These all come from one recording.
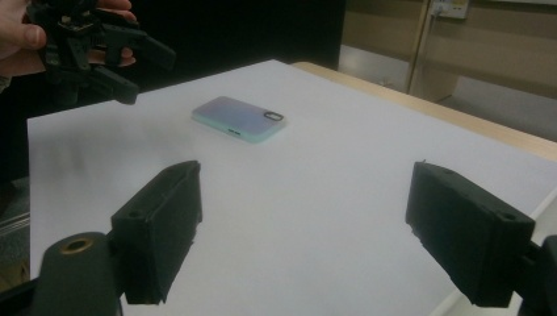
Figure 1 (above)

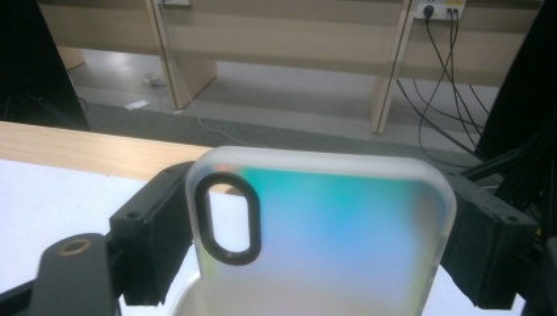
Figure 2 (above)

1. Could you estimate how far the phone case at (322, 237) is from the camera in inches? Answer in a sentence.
The image puts the phone case at (322, 237) at a depth of 3 inches.
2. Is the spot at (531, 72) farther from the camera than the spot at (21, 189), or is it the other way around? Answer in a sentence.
Comparing the spot at (531, 72) with the spot at (21, 189), the object at greater depth is the spot at (531, 72).
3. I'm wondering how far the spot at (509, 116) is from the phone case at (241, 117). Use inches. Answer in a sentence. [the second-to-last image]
The phone case at (241, 117) and the spot at (509, 116) sit about 80 inches from each other.
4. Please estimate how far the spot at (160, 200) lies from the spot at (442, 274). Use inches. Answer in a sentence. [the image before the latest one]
As the crow flies, the spot at (160, 200) to the spot at (442, 274) is 9 inches.
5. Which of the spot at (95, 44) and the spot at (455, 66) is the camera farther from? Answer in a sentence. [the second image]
Of the spot at (95, 44) and the spot at (455, 66), the one farther from the camera is the spot at (95, 44).
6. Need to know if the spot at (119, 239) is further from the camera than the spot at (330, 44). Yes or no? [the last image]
no
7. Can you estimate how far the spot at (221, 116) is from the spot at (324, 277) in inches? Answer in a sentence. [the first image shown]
The vector from the spot at (324, 277) to the spot at (221, 116) has a length of 12 inches.
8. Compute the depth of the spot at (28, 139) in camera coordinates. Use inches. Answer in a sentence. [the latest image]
The estimated depth of the spot at (28, 139) from the camera is 16 inches.
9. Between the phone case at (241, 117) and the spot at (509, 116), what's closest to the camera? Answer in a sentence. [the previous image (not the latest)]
The nearer to the camera, of the phone case at (241, 117) and the spot at (509, 116), is the phone case at (241, 117).
